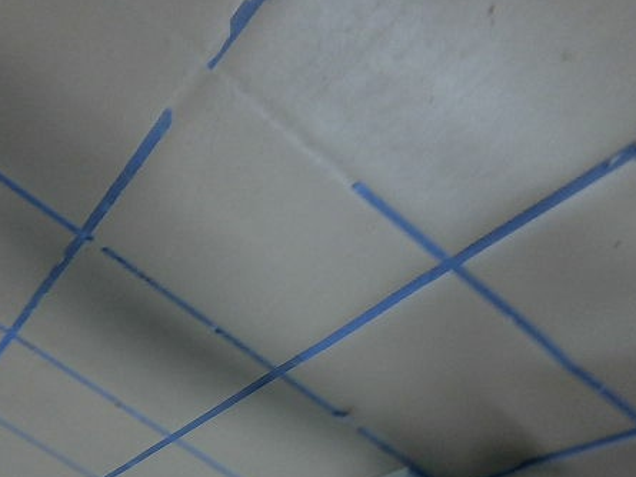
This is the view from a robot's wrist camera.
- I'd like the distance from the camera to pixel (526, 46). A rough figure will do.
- About 16 inches
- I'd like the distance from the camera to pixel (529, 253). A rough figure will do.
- About 20 inches
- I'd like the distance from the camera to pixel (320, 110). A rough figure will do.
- About 19 inches
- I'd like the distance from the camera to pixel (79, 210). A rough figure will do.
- About 24 inches
